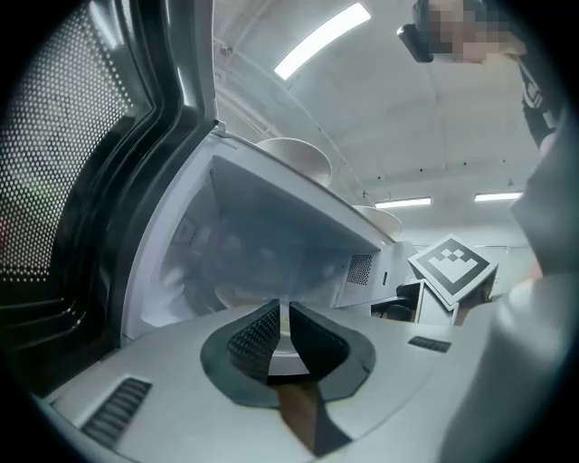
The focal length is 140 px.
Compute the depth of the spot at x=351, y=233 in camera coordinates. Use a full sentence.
The spot at x=351, y=233 lies at roughly 18.8cm from the camera.
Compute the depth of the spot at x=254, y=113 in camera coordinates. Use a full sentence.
The spot at x=254, y=113 lies at roughly 166.7cm from the camera.
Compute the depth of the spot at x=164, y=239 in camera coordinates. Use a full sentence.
The spot at x=164, y=239 lies at roughly 9.6cm from the camera.
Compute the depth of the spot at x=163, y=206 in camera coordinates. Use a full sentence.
The spot at x=163, y=206 lies at roughly 9.2cm from the camera.
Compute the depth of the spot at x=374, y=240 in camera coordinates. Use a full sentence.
The spot at x=374, y=240 lies at roughly 20.0cm from the camera.
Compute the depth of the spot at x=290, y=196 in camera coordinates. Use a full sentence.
The spot at x=290, y=196 lies at roughly 15.3cm from the camera.
